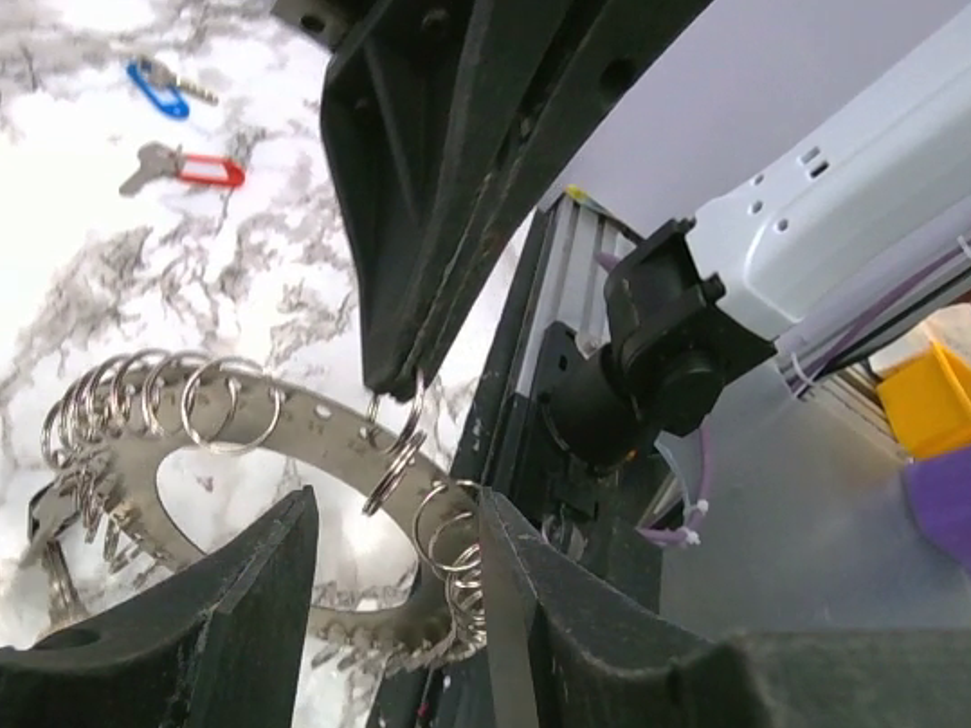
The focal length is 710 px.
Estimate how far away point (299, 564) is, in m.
0.12
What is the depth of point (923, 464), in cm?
71.0
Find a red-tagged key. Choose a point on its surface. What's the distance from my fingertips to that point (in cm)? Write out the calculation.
Where the fingertips would meet: pixel (396, 512), depth ≈ 14.9 cm
Red-tagged key: pixel (199, 170), depth ≈ 42.1 cm
Ahead = object depth - fingertip depth = 42.1 - 14.9 = 27.2 cm
Right of the fingertips ≈ -13.0 cm
Down from the fingertips ≈ -17.0 cm
Distance = √(ahead² + right² + down²) = √(27.2² + (-13.0)² + (-17.0)²) = 34.6 cm
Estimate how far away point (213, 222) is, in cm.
40.4
